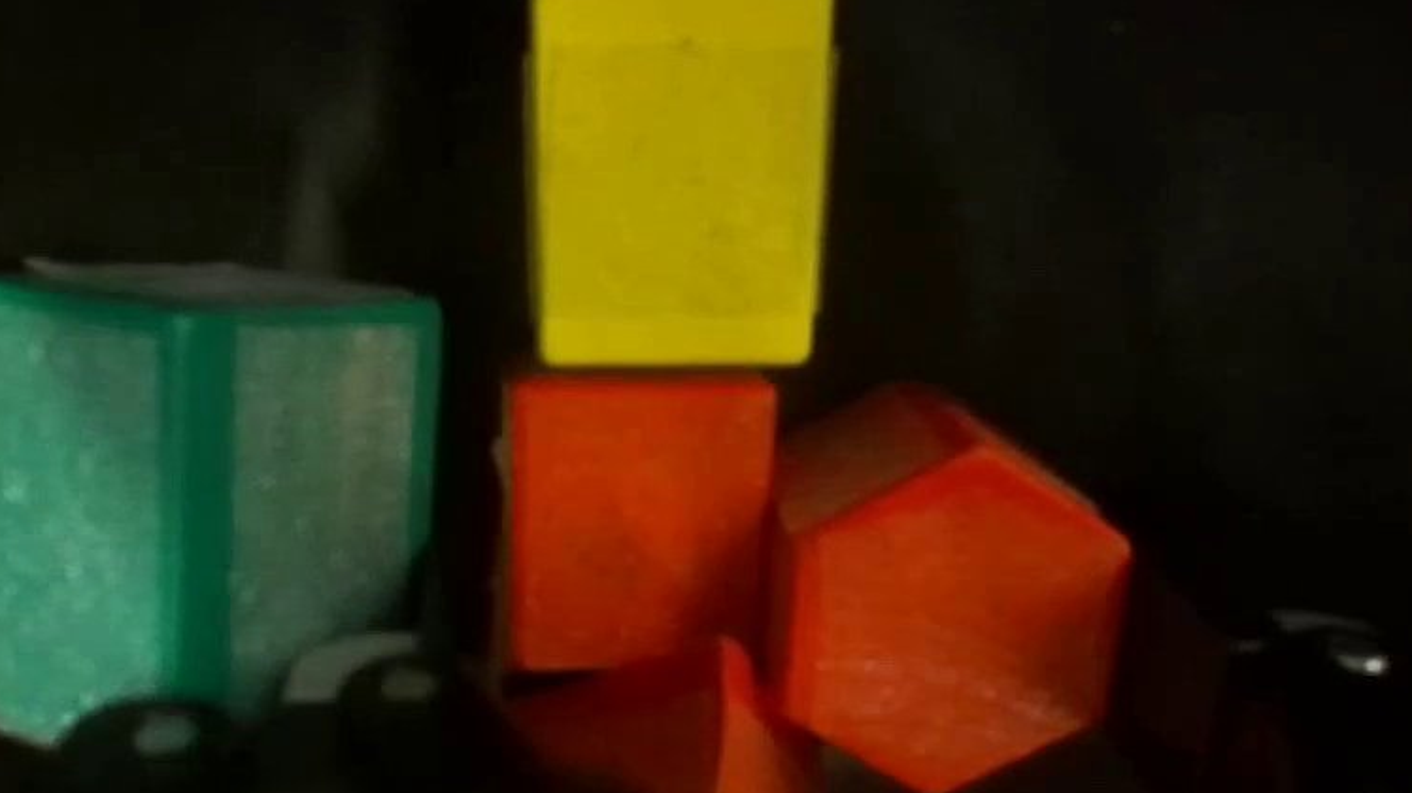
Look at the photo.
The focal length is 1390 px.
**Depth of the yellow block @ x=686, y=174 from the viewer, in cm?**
13.0 cm

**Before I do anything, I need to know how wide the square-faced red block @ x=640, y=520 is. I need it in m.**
0.028 m

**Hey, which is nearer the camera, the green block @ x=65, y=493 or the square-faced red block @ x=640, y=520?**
the green block

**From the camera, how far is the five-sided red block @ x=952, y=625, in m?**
0.143 m

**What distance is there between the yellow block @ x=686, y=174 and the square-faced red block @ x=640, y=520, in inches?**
1.4 in

